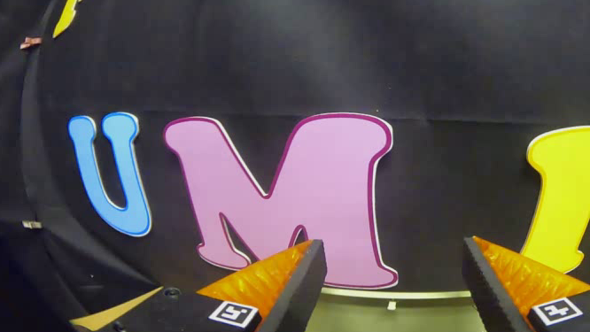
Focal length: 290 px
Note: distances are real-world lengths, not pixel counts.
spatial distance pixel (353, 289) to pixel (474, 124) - 13 in
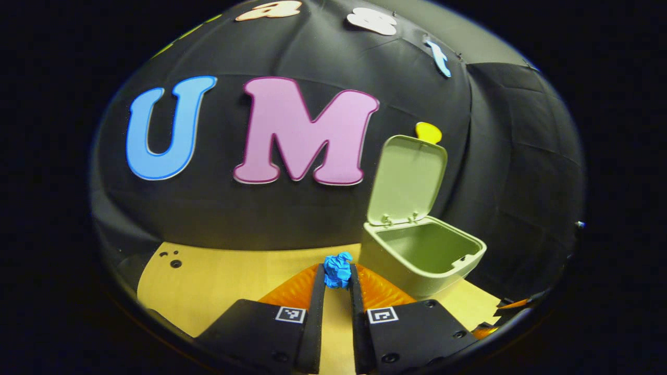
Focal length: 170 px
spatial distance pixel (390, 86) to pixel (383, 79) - 1 in
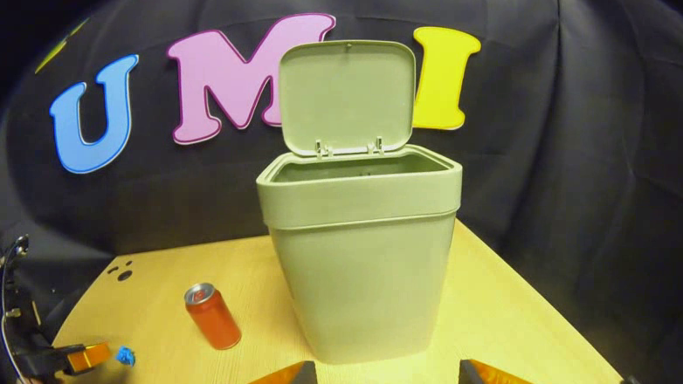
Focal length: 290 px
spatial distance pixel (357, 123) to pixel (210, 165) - 15 in
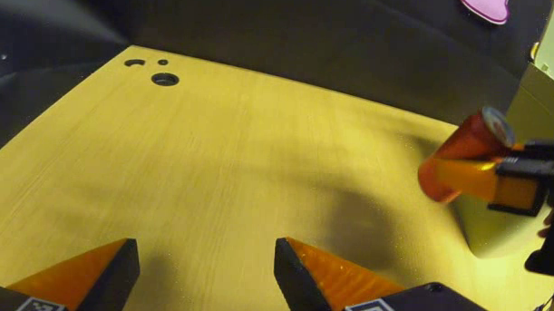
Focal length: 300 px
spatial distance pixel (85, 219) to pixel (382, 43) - 24 in
